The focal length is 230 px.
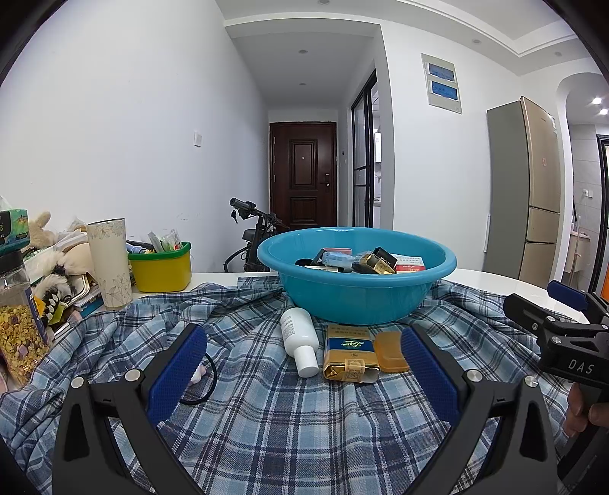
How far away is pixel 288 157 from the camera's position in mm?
3877

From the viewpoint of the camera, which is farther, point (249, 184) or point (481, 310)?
point (249, 184)

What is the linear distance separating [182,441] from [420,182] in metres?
1.748

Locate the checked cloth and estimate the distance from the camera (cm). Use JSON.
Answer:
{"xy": [267, 419], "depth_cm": 16.9}

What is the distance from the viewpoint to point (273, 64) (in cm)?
199.3

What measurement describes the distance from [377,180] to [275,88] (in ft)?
6.553

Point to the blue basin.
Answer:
(356, 289)

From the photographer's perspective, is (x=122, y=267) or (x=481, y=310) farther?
(x=122, y=267)

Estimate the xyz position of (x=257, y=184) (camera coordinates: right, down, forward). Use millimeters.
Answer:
(-631, -971, 2999)

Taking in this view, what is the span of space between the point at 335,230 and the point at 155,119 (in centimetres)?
89.2

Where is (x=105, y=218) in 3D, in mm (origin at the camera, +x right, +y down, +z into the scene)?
(-629, -123, 533)

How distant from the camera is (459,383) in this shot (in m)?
0.055

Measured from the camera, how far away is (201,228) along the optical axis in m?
1.332

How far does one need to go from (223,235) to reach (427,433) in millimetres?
1790

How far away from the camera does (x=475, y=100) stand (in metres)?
1.203

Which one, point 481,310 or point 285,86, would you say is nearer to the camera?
point 481,310

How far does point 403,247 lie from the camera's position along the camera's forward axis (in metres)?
0.479

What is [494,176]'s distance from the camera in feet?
4.427

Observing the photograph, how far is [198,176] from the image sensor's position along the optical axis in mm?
1234
